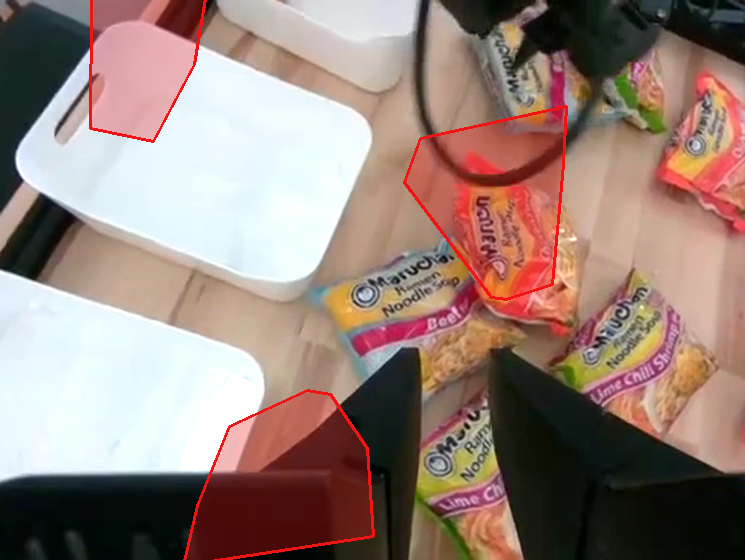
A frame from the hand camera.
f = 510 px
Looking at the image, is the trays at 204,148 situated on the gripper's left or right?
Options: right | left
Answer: left
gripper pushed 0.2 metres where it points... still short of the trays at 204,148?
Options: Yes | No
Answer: Yes
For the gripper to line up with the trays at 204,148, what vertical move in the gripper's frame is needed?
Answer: Up 0.019 metres.
